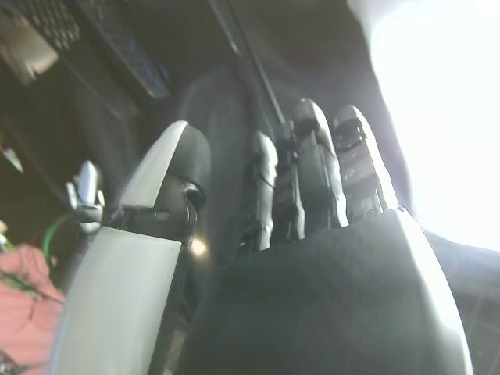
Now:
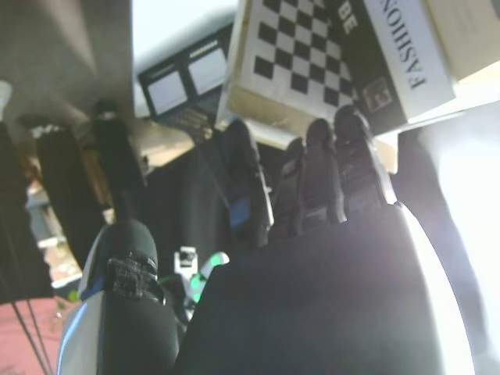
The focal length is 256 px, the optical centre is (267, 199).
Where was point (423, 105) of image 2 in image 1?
out of view
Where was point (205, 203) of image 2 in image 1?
[112, 117]
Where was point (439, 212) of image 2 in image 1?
[370, 90]
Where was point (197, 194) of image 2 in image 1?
[97, 106]
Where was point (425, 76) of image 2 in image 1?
out of view
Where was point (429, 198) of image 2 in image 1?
[360, 75]
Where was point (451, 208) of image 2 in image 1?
[382, 82]
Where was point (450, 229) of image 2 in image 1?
[380, 106]
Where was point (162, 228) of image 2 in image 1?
[69, 156]
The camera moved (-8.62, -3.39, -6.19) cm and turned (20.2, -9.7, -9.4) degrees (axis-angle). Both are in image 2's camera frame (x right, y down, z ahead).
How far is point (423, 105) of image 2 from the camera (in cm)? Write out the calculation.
In image 1: out of view, so can't triangulate
Estimated depth ≈ 17.6 cm
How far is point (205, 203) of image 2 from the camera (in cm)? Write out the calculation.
In image 1: (112, 117)
Lens distortion: small
With the camera's turn undone = (112, 117) rotated by (-20.2, 9.7, 9.4) degrees = (179, 195)
Parallax in x = 179 − 205 = -26 px
Pixels from centre = 179 − 267 = -88 px
Depth = (focal length × move right − pixels from centre × move ahead) / parallax = (256 × (-8.62) − (-88) × (-6.19)) / (-26) = (-2206.72 − 544.72) / (-26) = -2751.44 / (-26) = 105.8 cm
